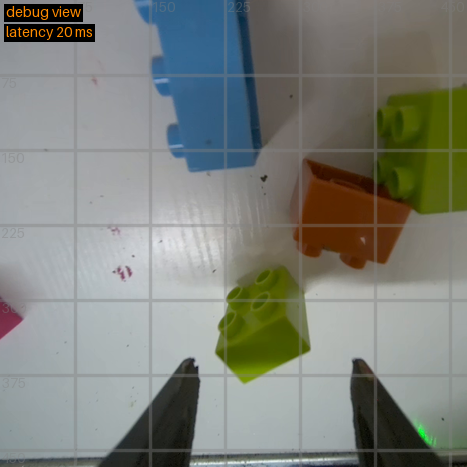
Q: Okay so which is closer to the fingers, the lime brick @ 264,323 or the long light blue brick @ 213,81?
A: The lime brick.
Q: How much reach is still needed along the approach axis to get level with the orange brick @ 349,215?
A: Around 1.2 cm forward.
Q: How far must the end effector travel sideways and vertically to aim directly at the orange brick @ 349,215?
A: 2.3 cm to the right and 5.6 cm up in the gripper's frame.
